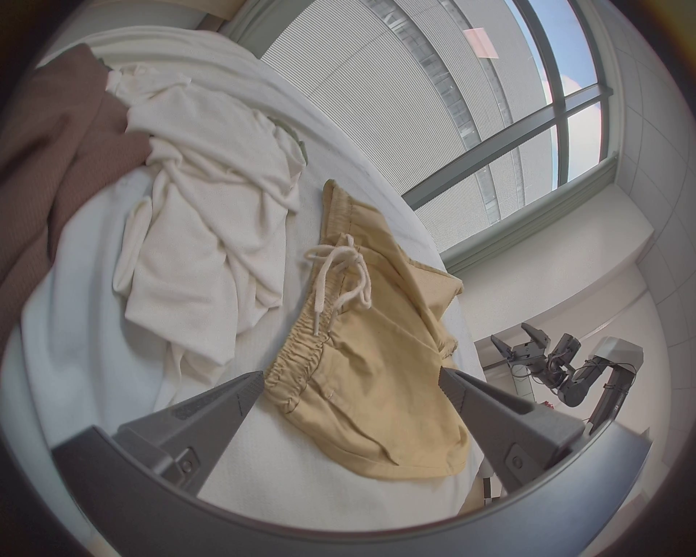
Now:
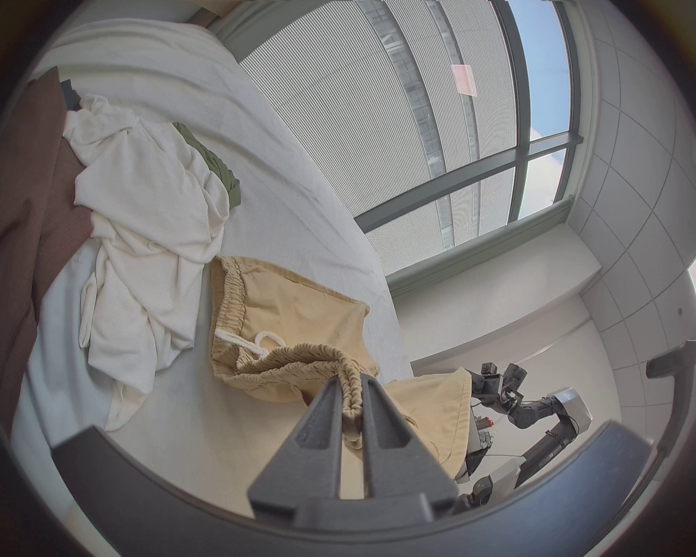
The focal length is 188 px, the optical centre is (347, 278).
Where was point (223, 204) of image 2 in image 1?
[297, 154]
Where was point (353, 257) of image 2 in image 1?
[411, 231]
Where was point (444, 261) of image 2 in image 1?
[498, 233]
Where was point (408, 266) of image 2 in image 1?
[461, 242]
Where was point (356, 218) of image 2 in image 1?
[402, 196]
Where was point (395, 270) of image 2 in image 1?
[445, 248]
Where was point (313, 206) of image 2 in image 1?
[367, 179]
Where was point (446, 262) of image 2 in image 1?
[501, 234]
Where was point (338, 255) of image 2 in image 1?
[400, 227]
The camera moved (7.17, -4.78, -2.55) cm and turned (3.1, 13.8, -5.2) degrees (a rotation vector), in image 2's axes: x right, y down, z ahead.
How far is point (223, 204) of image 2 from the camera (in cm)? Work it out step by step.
In image 1: (297, 154)
Lens distortion: too large to triangulate
Estimated depth ≈ 20.9 cm
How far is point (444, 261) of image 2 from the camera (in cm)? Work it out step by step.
In image 1: (498, 233)
Lens distortion: too large to triangulate
Estimated depth ≈ 176.9 cm
